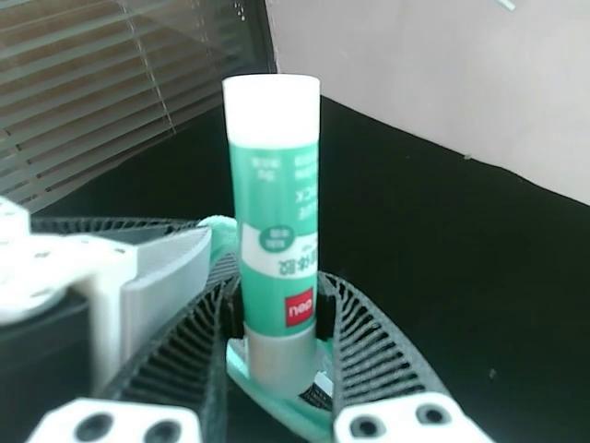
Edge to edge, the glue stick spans 2.2 centimetres.
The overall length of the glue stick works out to 9.1 centimetres.
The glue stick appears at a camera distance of 10.5 centimetres.
